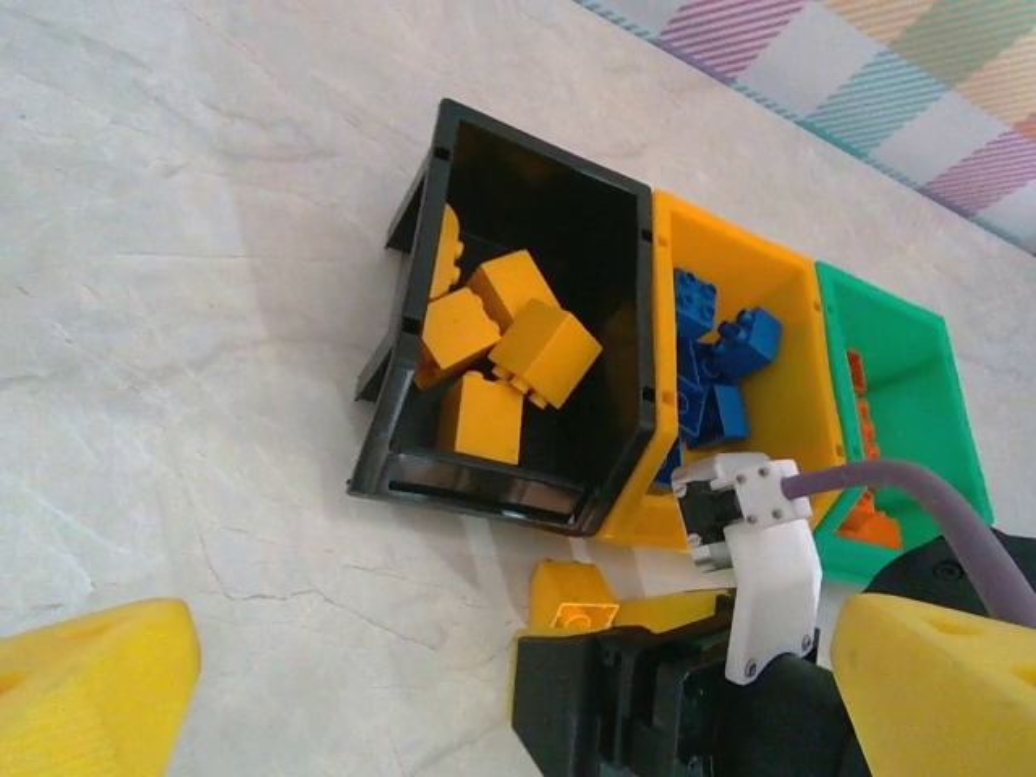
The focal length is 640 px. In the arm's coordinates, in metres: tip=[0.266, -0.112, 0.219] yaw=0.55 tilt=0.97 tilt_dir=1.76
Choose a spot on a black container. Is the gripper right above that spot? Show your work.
Black container: at (520, 193)
Spot straight below the gripper: (283, 664)
Error right in the picture ≈ 0.081 m
Error up in the picture ≈ 0.230 m
Picture right, in the arm's axes = (cos(yaw), sin(yaw)) = (cos(0.55), sin(0.55)) = (0.853, 0.523)
Picture up, in the arm's axes = (-sin(yaw), cos(yaw)) = (-0.523, 0.853)
Move = error right × picture right + error up × picture up = 0.081 × (0.853, 0.523) + 0.230 × (-0.523, 0.853) = (-0.051, 0.239) m
Target = tip + move = (0.266, -0.112) + (-0.051, 0.239) = (0.215, 0.127) m
Distance to move = √((-0.051)² + 0.239²) = 0.244 m
Lined up (within 0.02 m)? 0.244 ≥ 0.02, so no
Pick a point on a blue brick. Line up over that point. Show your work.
Blue brick: at (696, 295)
Spot straight below the gripper: (283, 664)
Error right in the picture ≈ 0.202 m
Error up in the picture ≈ 0.203 m
Picture right, in the arm's axes = (cos(yaw), sin(yaw)) = (cos(0.55), sin(0.55)) = (0.853, 0.523)
Picture up, in the arm's axes = (-sin(yaw), cos(yaw)) = (-0.523, 0.853)
Move = error right × picture right + error up × picture up = 0.202 × (0.853, 0.523) + 0.203 × (-0.523, 0.853) = (0.066, 0.279) m
Target = tip + move = (0.266, -0.112) + (0.066, 0.279) = (0.332, 0.167) m
Distance to move = √(0.066² + 0.279²) = 0.287 m
Lined up before the move (within 0.02 m)? 0.287 ≥ 0.02, so no
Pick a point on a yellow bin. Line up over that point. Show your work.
Yellow bin: at (789, 397)
Spot straight below the gripper: (283, 664)
Error right in the picture ≈ 0.249 m
Error up in the picture ≈ 0.140 m
Picture right, in the arm's axes = (cos(yaw), sin(yaw)) = (cos(0.55), sin(0.55)) = (0.853, 0.523)
Picture up, in the arm's axes = (-sin(yaw), cos(yaw)) = (-0.523, 0.853)
Move = error right × picture right + error up × picture up = 0.249 × (0.853, 0.523) + 0.140 × (-0.523, 0.853) = (0.139, 0.250) m
Target = tip + move = (0.266, -0.112) + (0.139, 0.250) = (0.405, 0.138) m
Distance to move = √(0.139² + 0.250²) = 0.286 m
Lined up before the move (within 0.02 m)? 0.286 ≥ 0.02, so no
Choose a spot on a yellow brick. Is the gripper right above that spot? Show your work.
Yellow brick: at (544, 355)
Spot straight below the gripper: (283, 664)
Error right in the picture ≈ 0.092 m
Error up in the picture ≈ 0.135 m
Picture right, in the arm's axes = (cos(yaw), sin(yaw)) = (cos(0.55), sin(0.55)) = (0.853, 0.523)
Picture up, in the arm's axes = (-sin(yaw), cos(yaw)) = (-0.523, 0.853)
Move = error right × picture right + error up × picture up = 0.092 × (0.853, 0.523) + 0.135 × (-0.523, 0.853) = (0.008, 0.163) m
Target = tip + move = (0.266, -0.112) + (0.008, 0.163) = (0.274, 0.051) m
Distance to move = √(0.008² + 0.163²) = 0.163 m
Lined up (within 0.02 m)? 0.163 ≥ 0.02, so no
